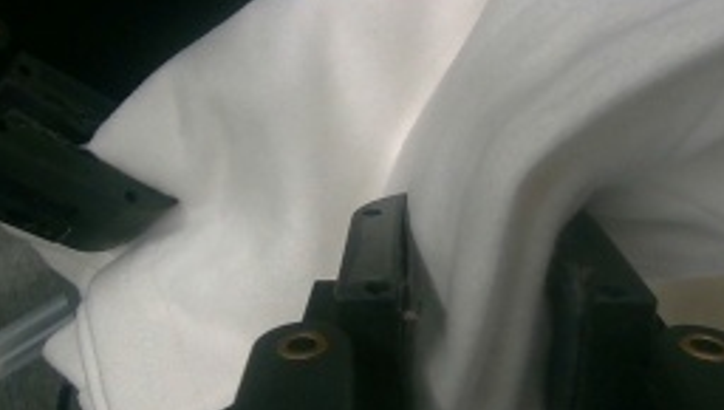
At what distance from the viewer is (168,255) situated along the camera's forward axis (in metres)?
0.097

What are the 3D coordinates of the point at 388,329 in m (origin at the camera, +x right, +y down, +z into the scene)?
(0.003, 0.015, 0.074)

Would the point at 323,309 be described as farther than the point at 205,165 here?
No

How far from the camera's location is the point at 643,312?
68 mm

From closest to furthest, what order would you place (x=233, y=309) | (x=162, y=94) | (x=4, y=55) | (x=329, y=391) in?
(x=329, y=391) < (x=233, y=309) < (x=162, y=94) < (x=4, y=55)

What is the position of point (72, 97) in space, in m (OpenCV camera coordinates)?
(-0.062, -0.023, 0.138)

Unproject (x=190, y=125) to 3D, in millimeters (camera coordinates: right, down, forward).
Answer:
(-28, -13, 105)

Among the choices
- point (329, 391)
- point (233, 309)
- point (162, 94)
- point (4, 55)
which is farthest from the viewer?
point (4, 55)

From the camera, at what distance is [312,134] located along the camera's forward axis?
96mm

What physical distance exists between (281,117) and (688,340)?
0.215ft

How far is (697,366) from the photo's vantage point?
6.3 cm

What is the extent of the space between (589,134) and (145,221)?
82 millimetres

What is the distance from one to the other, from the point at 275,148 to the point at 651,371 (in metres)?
0.061

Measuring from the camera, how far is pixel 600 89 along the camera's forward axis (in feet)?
0.246

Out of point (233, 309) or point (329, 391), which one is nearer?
point (329, 391)

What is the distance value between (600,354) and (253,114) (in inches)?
2.48

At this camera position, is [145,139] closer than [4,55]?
Yes

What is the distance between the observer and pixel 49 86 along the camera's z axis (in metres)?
0.137

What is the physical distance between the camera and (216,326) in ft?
0.290

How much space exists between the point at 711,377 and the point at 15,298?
4.282 ft

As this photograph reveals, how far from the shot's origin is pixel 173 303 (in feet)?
0.303

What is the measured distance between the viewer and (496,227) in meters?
0.074

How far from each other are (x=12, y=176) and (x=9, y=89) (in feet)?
0.063
